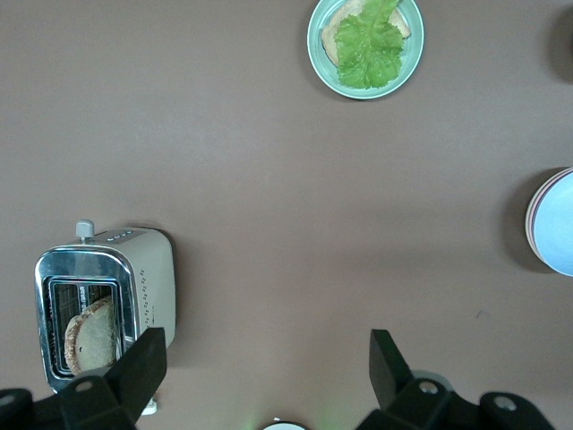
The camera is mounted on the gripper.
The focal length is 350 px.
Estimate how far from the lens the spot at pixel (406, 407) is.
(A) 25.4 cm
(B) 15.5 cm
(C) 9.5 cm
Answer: (C) 9.5 cm
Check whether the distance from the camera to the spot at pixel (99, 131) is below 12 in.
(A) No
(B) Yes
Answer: (A) No
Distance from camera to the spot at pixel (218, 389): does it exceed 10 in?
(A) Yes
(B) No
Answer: (A) Yes
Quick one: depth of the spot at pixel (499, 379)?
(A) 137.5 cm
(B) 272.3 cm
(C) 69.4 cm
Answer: (C) 69.4 cm
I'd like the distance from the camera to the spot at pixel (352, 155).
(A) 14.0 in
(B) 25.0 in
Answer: (B) 25.0 in
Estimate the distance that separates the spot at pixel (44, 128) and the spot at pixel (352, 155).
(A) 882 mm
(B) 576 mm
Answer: (B) 576 mm
